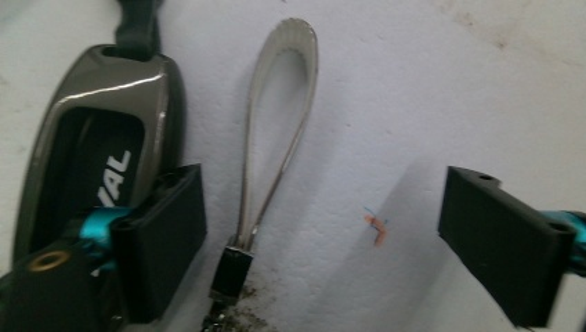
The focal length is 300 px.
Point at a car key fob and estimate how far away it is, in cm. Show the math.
Pixel: (108, 140)
Endpoints: (36, 145), (156, 175)
Span in pixels = √((156 - 36)² + (175 - 145)²) = 124 px
Actual span ≈ 3.6 cm
Distance from the camera = focal length · actual span / span in pixels = 300 · 3.6 / 124 = 8.7 cm
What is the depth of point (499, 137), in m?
0.115
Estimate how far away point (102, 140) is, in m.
0.091
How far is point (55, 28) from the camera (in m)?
0.109
